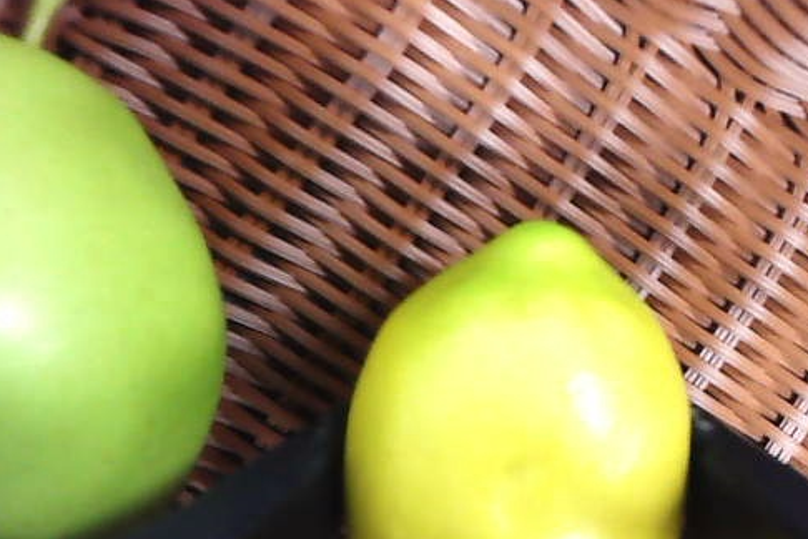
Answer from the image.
**How far is the round green apple located at (78, 290) from me, looking through this camera?
1. 47 millimeters
2. 96 millimeters**
2

**Say the move that gets the fingers lined up with the round green apple located at (78, 290).
1. 55 millimeters left, 36 millimeters down
2. 55 millimeters right, 36 millimeters down
3. 55 millimeters right, 36 millimeters up
4. 55 millimeters left, 36 millimeters up**
4

**How far off is the bright yellow oval lemon located at (516, 451) from the hand's fingertips?
1. 32 millimeters
2. 18 millimeters**
1

